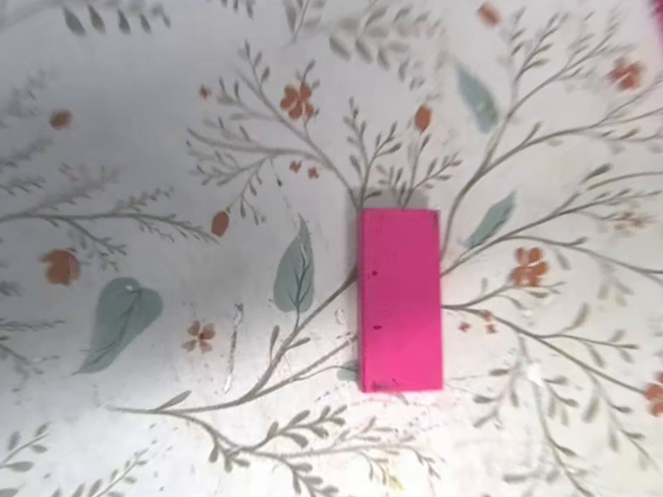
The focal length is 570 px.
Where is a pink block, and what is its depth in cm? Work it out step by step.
Position in the image: (403, 320)
Endpoints: (360, 301), (440, 299)
Span in pixels = sqrt((440 - 360)^2 + (301 - 299)^2) = 80 px
Actual span ≈ 2.8 cm
Depth = focal length * actual span / span in pixels = 570 * 2.8 / 80 = 19.9 cm
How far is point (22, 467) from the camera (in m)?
0.179
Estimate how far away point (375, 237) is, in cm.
19.6
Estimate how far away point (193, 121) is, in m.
0.198
